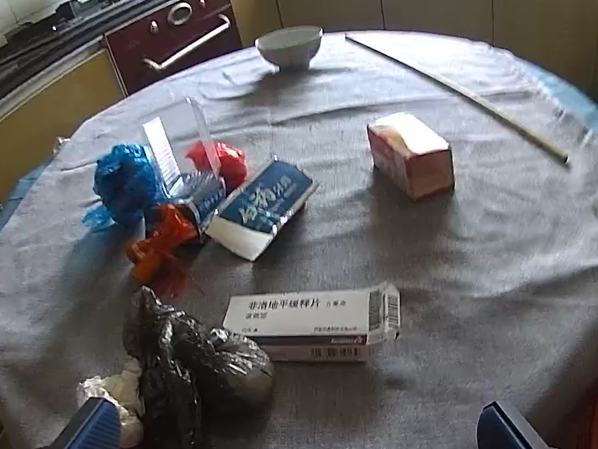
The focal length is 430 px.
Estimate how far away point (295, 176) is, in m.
0.374
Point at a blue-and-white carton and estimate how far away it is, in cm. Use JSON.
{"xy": [263, 208], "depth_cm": 34.9}
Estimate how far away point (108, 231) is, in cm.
44.4
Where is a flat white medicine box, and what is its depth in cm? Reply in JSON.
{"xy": [313, 325], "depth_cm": 28.3}
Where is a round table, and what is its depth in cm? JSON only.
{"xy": [498, 229], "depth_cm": 33.4}
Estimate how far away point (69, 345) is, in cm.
33.3
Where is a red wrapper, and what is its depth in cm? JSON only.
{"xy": [223, 158], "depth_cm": 41.2}
